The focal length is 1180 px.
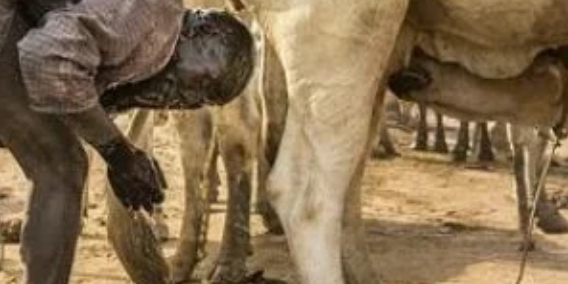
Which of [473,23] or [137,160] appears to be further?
[473,23]

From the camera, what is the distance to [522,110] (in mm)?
4930

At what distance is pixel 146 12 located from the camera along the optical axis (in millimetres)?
3041

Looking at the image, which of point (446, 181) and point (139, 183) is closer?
point (139, 183)

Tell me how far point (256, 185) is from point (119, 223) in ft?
15.0

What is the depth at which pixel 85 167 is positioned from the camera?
3.17m

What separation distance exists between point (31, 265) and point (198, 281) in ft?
10.8

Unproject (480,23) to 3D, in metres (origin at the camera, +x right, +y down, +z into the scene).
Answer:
(0.70, -0.42, 4.33)

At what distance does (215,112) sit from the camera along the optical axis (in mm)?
6820

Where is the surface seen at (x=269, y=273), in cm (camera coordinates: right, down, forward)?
(-8, 72, 661)

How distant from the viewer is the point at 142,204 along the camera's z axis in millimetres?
3286

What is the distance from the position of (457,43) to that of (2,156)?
34.2 feet

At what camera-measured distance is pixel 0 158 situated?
1379 cm

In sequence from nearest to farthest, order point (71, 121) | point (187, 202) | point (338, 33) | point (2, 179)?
1. point (71, 121)
2. point (338, 33)
3. point (187, 202)
4. point (2, 179)

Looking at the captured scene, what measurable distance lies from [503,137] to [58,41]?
12.1 m

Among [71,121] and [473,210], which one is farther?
[473,210]

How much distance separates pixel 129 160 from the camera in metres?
3.17

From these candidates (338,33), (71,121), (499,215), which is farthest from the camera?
(499,215)

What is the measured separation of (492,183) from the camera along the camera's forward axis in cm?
1173

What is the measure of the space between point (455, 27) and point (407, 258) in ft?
10.0

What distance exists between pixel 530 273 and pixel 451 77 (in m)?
2.27

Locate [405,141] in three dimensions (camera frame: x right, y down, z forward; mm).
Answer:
(1655, -21, 16640)

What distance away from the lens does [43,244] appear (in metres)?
3.05
